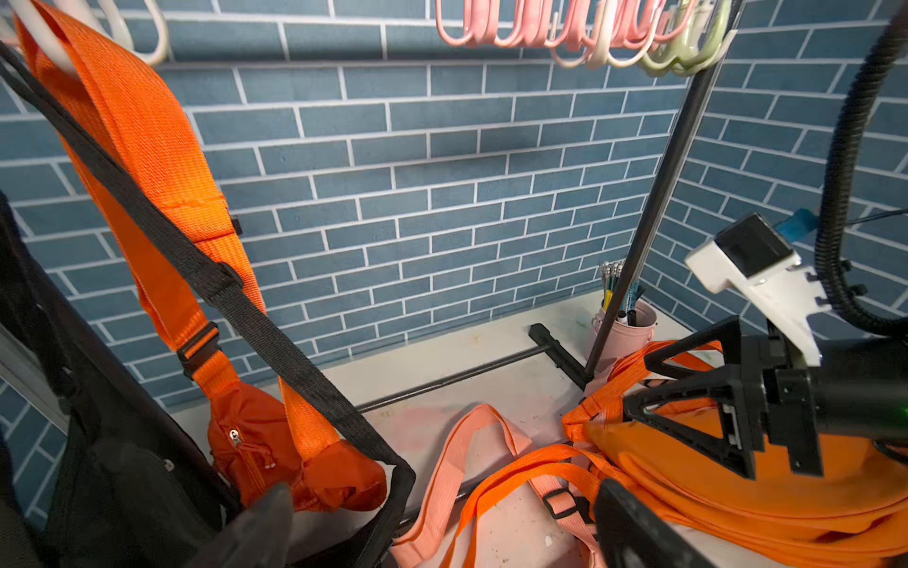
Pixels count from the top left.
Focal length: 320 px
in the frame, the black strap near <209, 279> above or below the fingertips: above
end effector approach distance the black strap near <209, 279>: 0.130 meters
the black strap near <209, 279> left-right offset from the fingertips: left: 0.152 meters
